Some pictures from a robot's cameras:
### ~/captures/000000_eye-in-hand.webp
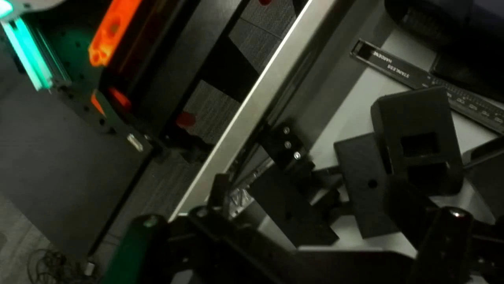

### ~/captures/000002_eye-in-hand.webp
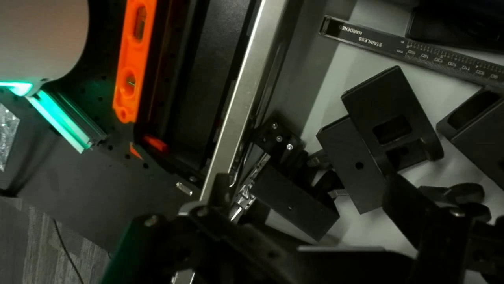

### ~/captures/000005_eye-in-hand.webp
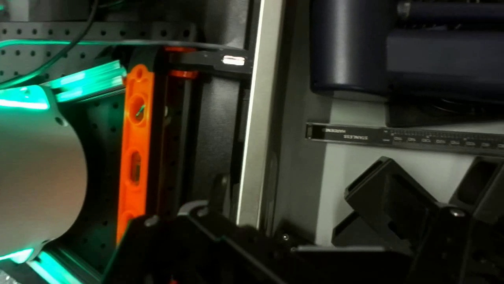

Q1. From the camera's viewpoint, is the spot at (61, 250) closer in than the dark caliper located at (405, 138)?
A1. No

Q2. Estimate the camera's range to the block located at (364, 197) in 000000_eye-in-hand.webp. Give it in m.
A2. 0.219 m

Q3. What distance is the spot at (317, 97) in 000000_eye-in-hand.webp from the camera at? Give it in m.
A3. 0.266 m

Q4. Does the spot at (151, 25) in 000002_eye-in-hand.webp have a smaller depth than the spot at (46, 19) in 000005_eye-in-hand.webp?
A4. Yes

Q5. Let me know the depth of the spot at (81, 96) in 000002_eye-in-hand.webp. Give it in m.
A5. 0.329 m

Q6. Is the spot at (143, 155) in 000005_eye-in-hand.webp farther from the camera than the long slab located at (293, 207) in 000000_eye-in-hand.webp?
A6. Yes

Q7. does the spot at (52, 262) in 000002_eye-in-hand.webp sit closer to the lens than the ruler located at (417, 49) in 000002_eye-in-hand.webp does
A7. No

